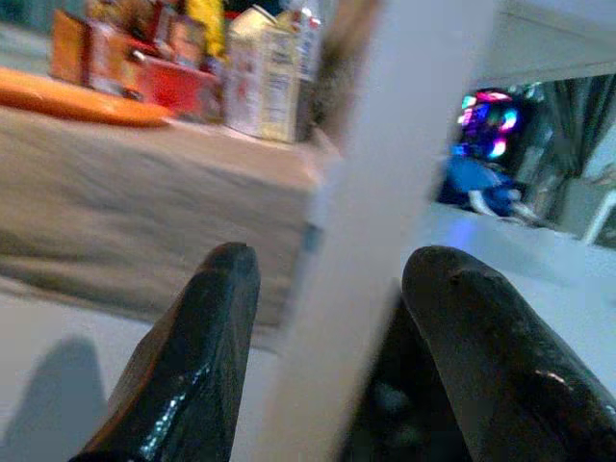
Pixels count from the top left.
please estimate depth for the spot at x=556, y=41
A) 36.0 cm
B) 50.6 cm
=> A)
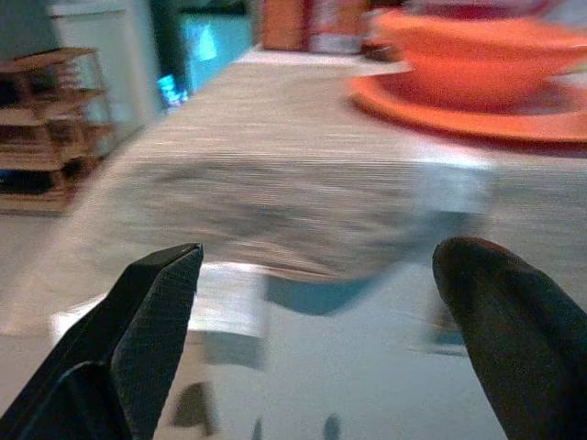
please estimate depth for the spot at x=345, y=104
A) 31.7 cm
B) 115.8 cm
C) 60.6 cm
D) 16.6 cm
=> A)
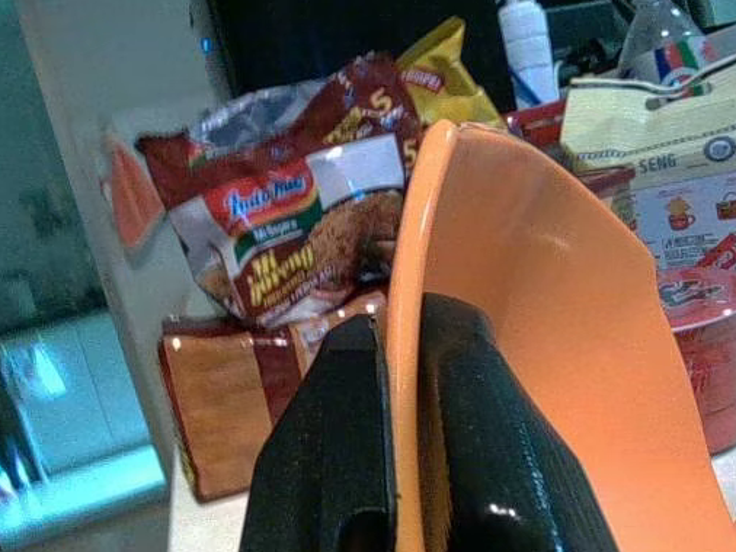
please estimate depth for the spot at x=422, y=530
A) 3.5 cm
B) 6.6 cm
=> B)
